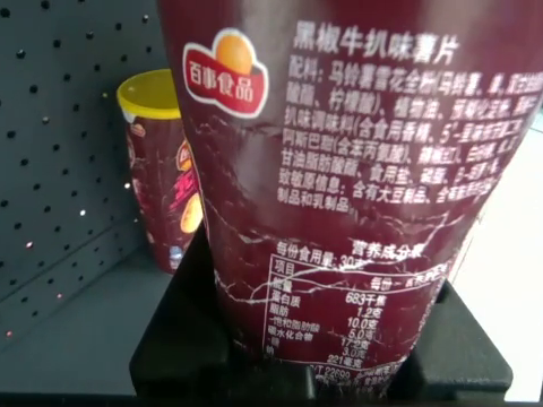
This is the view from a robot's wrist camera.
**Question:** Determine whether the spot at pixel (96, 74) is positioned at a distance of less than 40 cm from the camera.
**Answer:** yes

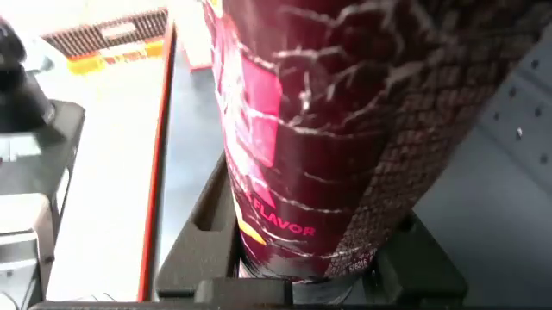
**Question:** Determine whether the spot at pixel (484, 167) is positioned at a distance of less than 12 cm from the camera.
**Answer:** no

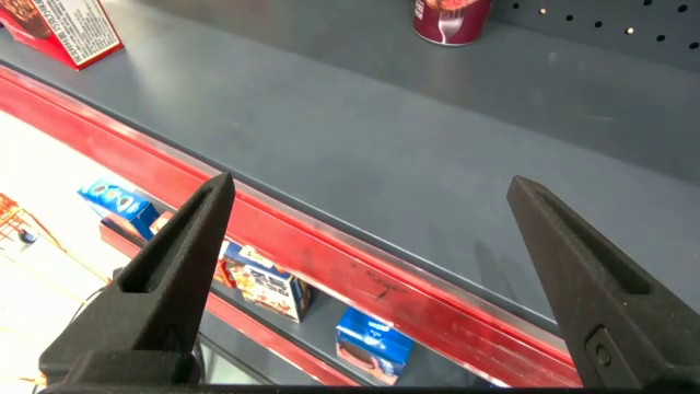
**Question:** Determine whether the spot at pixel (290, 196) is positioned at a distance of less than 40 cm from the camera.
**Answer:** yes

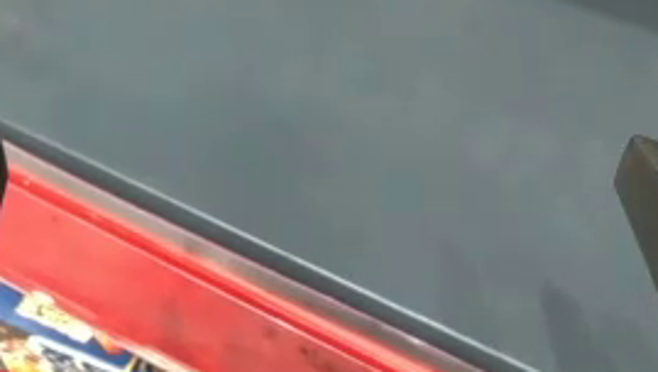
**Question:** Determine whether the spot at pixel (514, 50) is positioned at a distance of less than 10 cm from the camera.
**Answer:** no

